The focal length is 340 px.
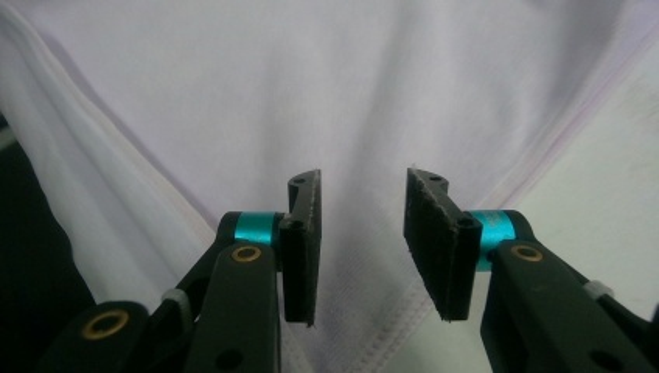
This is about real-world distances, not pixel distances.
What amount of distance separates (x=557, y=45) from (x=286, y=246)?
7.15 inches

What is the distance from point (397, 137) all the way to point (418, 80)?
0.039 meters

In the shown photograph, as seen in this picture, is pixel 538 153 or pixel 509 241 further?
pixel 538 153

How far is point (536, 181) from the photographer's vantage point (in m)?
0.135

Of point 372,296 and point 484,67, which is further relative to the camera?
point 484,67

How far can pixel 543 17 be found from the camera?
18.5 centimetres

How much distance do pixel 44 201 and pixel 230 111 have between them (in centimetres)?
10.6

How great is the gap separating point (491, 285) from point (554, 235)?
71mm

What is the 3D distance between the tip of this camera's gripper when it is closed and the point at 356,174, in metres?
0.036

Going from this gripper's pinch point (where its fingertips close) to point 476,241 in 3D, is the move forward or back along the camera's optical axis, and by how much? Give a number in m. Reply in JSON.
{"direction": "back", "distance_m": 0.041}

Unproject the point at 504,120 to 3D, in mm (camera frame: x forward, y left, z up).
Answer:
(152, -79, 30)

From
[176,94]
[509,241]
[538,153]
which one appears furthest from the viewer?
[176,94]

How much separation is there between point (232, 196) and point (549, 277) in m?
0.121

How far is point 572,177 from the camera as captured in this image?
134 mm

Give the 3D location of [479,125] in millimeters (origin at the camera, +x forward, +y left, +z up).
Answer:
(152, -68, 28)

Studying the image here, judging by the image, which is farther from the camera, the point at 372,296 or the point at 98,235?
the point at 98,235

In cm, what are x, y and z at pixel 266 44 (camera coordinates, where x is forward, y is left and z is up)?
(20.2, 3.7, 8.5)

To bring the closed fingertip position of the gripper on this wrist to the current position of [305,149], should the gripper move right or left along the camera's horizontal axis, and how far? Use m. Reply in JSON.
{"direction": "left", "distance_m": 0.020}

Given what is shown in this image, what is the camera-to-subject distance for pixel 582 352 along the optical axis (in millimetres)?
46

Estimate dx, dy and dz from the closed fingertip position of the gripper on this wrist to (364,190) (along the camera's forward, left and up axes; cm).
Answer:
(3.0, -0.6, 0.5)

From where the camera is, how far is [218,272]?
0.208ft

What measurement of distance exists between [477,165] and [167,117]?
0.156m

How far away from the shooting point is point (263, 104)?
175mm

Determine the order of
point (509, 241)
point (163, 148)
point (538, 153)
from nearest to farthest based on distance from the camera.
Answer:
point (509, 241) → point (538, 153) → point (163, 148)

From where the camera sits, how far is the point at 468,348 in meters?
0.108

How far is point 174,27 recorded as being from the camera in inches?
8.81

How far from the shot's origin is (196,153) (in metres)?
0.164
